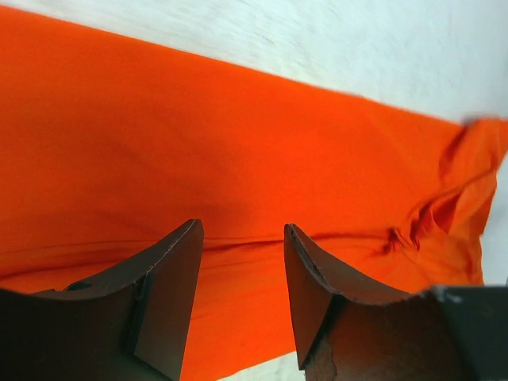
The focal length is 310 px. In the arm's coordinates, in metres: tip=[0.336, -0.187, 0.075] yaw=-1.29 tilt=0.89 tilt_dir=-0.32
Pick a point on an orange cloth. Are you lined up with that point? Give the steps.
Orange cloth: pixel (131, 138)
Spot straight below the gripper: (195, 207)
Gap right in the picture ≈ -0.037 m
Gap up in the picture ≈ 0.043 m
Picture right, in the arm's axes = (cos(yaw), sin(yaw)) = (cos(-1.29), sin(-1.29)) = (0.277, -0.961)
Picture up, in the arm's axes = (-sin(yaw), cos(yaw)) = (0.961, 0.277)
Move = gap right * picture right + gap up * picture up = -0.037 * (0.277, -0.961) + 0.043 * (0.961, 0.277) = (0.031, 0.047) m
New position = tip + move = (0.336, -0.187) + (0.031, 0.047) = (0.367, -0.140) m
Distance to move = sqrt(0.031^2 + 0.047^2) = 0.056 m
Lined up (within 0.02 m)? 0.056 >= 0.02, so no
